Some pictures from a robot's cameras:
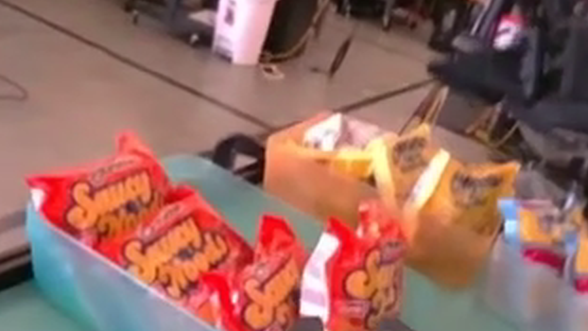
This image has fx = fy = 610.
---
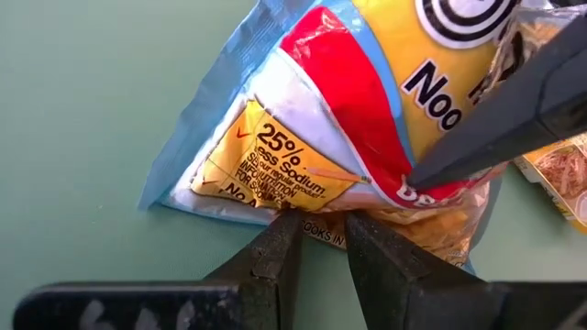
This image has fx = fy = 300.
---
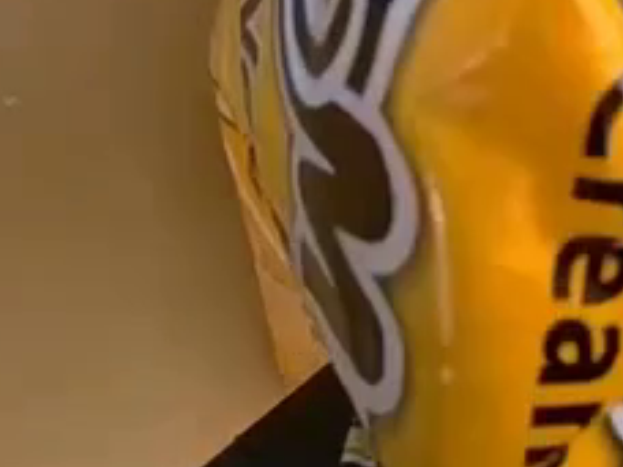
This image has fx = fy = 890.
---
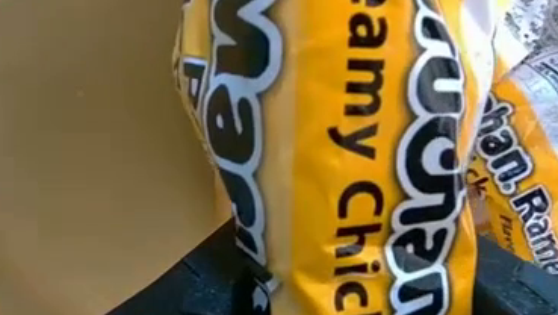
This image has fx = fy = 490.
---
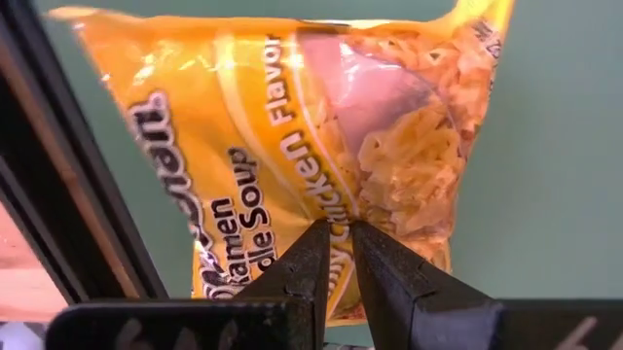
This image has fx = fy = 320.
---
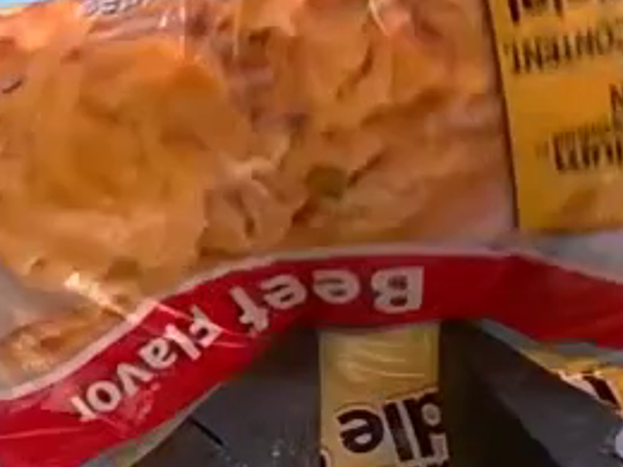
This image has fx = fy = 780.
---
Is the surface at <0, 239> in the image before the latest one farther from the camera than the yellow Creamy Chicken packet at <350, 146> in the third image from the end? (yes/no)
Yes.
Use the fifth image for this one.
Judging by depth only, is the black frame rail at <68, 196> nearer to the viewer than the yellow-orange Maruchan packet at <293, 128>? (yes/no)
No.
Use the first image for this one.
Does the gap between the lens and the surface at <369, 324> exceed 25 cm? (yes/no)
Yes.
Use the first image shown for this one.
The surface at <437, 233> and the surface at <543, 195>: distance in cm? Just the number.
12.7
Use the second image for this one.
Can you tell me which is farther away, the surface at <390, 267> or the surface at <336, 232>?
surface at <336, 232>
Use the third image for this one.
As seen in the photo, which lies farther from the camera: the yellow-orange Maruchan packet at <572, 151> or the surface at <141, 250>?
surface at <141, 250>
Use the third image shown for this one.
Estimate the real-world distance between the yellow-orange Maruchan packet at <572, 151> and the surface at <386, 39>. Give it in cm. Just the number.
1.3
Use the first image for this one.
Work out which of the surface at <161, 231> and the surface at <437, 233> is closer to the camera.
surface at <161, 231>
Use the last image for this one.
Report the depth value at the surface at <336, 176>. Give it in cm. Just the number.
8.9
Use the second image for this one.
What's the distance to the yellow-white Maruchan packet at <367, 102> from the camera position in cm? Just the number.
7.9
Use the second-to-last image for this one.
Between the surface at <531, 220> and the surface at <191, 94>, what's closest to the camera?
surface at <191, 94>
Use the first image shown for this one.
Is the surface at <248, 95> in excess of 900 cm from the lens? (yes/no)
No.
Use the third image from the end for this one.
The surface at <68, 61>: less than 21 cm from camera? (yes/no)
Yes.
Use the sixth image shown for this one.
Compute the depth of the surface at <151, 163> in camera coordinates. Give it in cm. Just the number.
9.0
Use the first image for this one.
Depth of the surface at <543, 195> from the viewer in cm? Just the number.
62.8
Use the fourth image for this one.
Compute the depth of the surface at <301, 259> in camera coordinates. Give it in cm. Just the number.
6.1
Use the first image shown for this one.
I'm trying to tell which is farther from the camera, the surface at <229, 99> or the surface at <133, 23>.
surface at <133, 23>
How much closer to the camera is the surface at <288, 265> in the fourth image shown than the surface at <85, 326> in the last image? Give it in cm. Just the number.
3.3
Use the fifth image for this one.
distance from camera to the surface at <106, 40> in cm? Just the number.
8.3
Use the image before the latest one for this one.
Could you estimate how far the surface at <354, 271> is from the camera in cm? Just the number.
11.1
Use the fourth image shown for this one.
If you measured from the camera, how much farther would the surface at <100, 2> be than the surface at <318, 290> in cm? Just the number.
8.2
